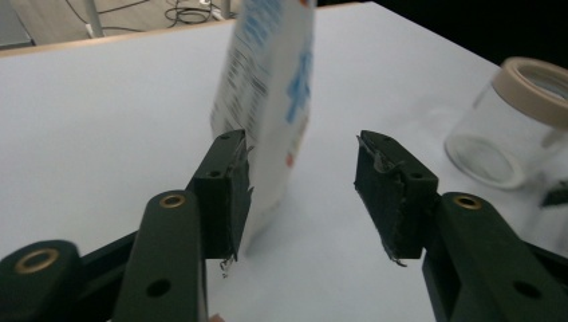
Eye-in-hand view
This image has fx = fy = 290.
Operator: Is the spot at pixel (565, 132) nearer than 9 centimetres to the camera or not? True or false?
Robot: false
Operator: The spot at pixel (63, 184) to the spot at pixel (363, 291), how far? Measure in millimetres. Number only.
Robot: 216
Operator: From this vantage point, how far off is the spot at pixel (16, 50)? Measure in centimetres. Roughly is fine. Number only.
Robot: 30
